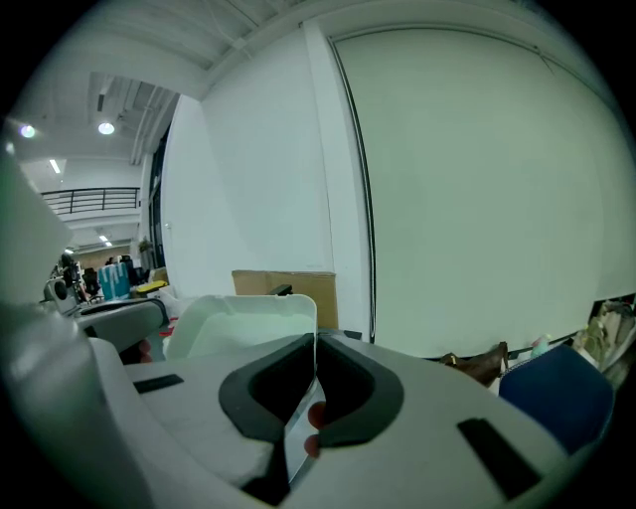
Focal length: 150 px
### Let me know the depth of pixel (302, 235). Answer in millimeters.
580

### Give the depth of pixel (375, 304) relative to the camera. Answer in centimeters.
66.3

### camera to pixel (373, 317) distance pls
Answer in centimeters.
67.0

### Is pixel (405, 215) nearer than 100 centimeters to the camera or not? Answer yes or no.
yes

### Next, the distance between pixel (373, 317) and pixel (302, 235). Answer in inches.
20.1

